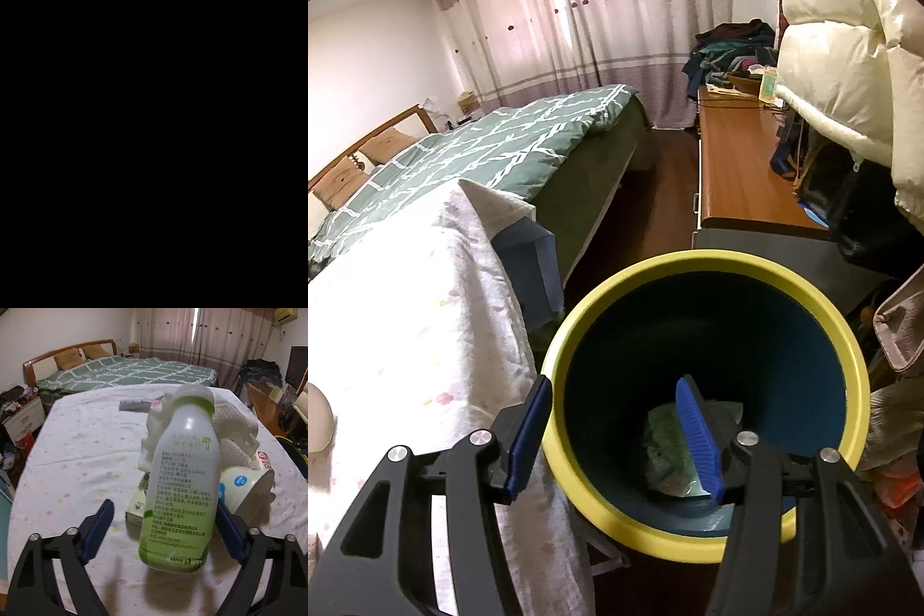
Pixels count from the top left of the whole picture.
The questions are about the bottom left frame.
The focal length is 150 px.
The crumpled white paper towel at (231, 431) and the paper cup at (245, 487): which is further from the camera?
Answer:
The crumpled white paper towel
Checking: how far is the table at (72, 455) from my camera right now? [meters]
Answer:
Approximately 0.234 meters
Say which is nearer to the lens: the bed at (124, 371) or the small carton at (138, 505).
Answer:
The small carton
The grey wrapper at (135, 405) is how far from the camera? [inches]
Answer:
Approximately 13.4 inches
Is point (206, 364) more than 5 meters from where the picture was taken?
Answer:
No
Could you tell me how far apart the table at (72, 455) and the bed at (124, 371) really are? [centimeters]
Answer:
Approximately 152.3 centimeters
